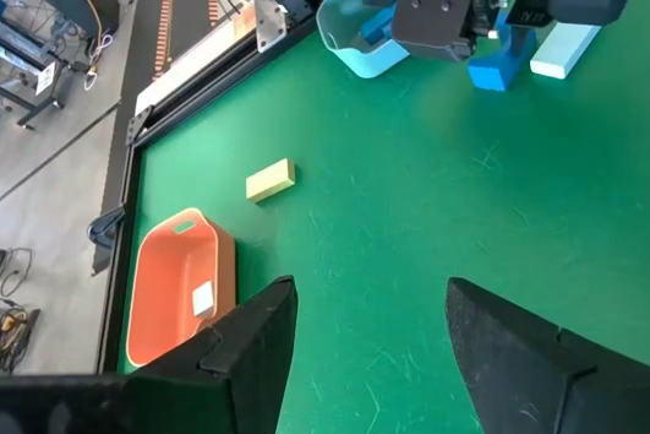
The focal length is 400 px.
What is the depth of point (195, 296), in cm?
43.3
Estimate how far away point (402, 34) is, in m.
0.243
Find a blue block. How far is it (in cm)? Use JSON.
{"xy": [495, 68], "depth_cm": 32.6}
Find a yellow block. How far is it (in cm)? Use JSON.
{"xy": [272, 179], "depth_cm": 44.8}
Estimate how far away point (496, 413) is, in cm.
7.9
